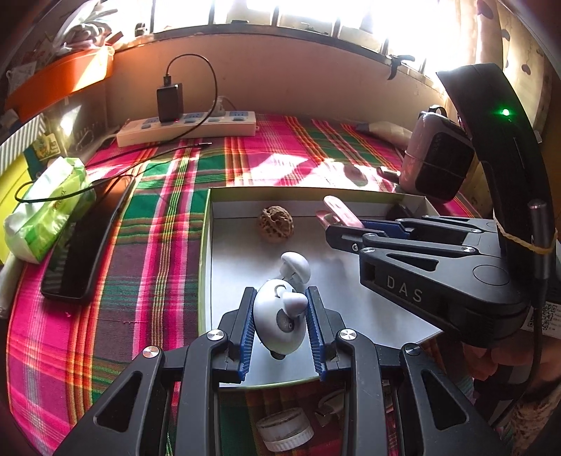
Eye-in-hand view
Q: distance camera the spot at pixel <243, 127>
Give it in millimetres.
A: It's roughly 312 millimetres from the lens.
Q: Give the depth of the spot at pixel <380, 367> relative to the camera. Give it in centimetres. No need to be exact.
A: Close to 6 centimetres.
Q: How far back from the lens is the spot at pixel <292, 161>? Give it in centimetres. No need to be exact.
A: Maybe 28 centimetres.
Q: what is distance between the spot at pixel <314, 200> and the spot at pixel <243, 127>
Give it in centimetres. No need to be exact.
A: I get 21 centimetres.
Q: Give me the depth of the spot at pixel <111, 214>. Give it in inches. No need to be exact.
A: It's about 6 inches away.
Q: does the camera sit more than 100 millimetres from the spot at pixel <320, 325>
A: No.
